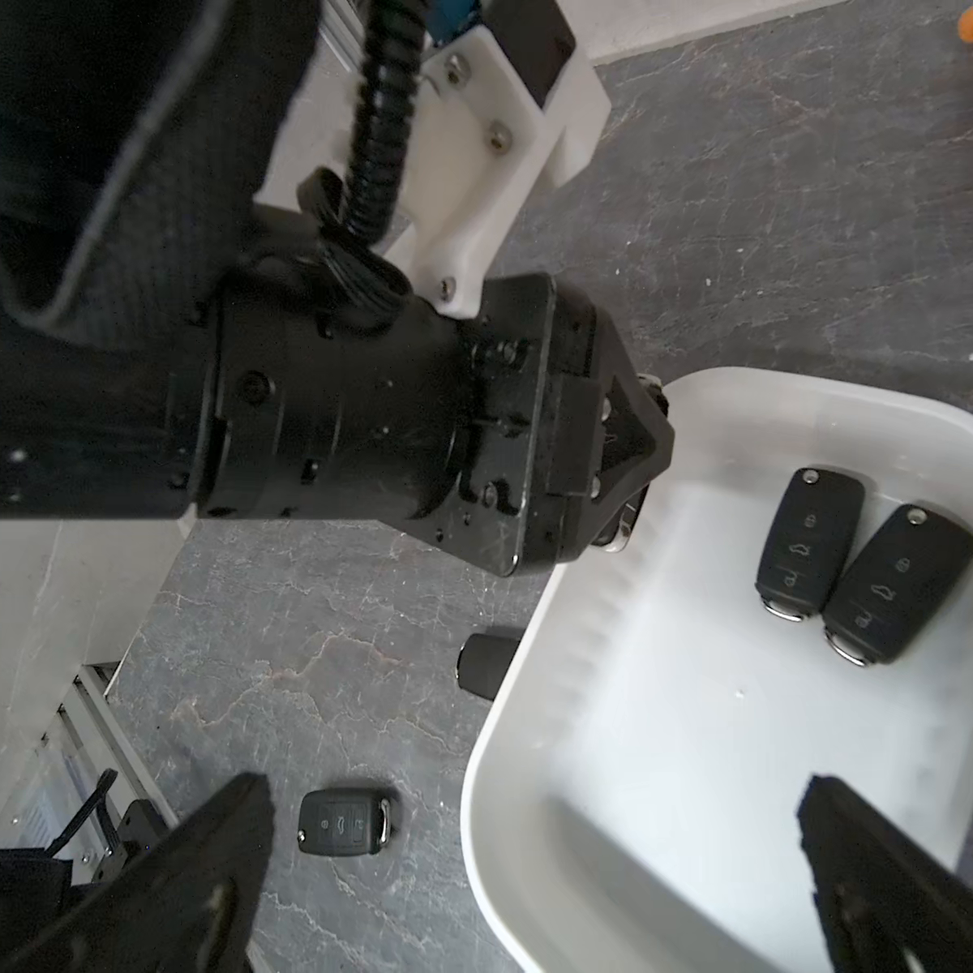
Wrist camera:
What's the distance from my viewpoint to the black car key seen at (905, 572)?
22.8 cm or so.

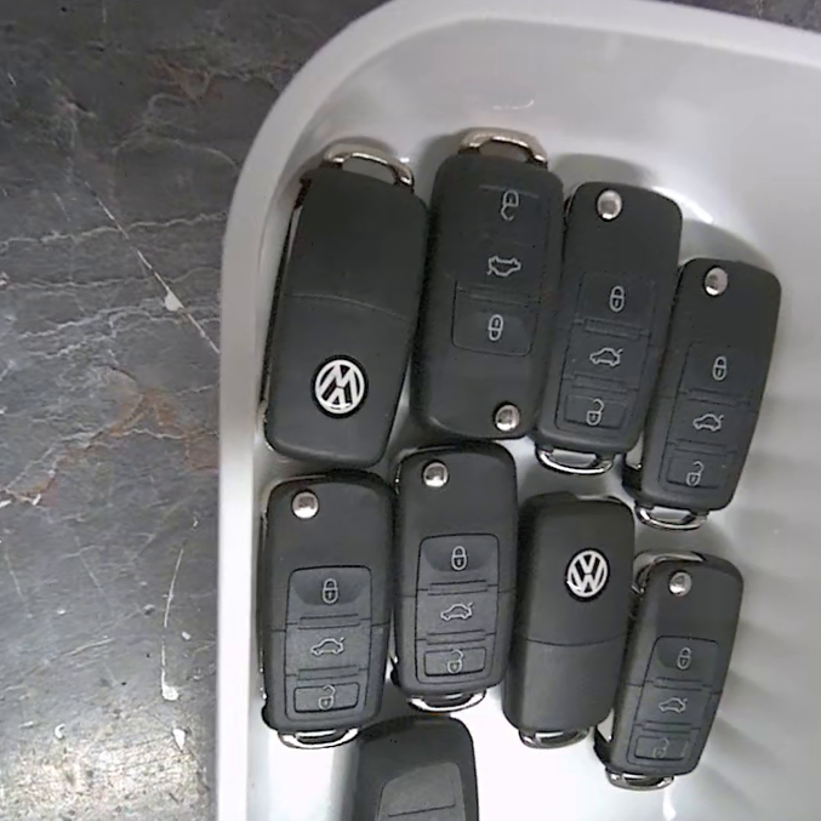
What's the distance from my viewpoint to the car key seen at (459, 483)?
20.4 cm or so.

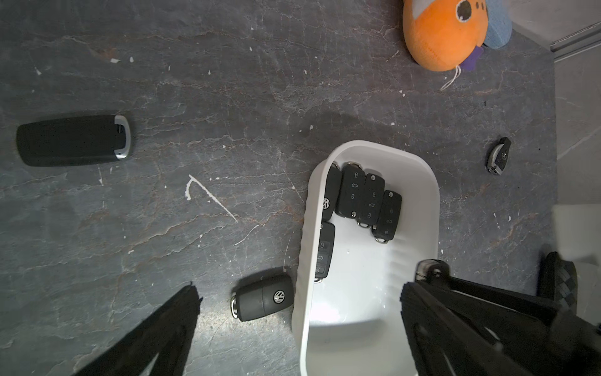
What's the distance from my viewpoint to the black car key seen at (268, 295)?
23.0 cm or so.

